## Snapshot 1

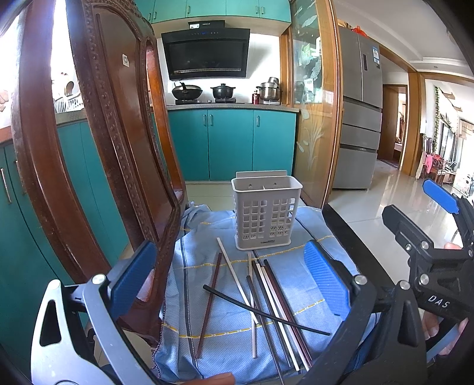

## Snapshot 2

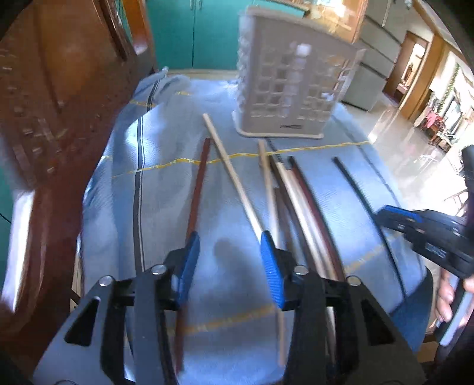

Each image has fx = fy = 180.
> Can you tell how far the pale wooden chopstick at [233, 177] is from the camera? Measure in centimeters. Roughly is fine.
19 centimetres
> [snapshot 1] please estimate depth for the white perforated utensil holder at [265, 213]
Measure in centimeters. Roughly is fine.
37 centimetres
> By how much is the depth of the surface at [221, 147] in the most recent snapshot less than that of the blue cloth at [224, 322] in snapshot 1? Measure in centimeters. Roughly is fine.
3 centimetres
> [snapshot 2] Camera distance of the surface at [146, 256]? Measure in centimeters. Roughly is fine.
13 centimetres
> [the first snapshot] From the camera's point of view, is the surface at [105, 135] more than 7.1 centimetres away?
Yes
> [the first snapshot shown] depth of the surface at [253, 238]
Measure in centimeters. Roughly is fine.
40 centimetres
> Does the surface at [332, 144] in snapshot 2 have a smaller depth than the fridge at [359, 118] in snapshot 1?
Yes
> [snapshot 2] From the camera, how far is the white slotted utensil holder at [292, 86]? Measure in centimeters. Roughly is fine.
18 centimetres
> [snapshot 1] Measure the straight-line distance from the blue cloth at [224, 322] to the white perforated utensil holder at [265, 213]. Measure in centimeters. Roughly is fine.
23 centimetres
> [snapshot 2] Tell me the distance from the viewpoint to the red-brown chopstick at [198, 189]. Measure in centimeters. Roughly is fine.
18 centimetres
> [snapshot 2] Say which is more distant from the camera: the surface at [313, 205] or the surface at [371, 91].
The surface at [371, 91]
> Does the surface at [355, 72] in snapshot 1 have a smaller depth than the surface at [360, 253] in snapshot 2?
No
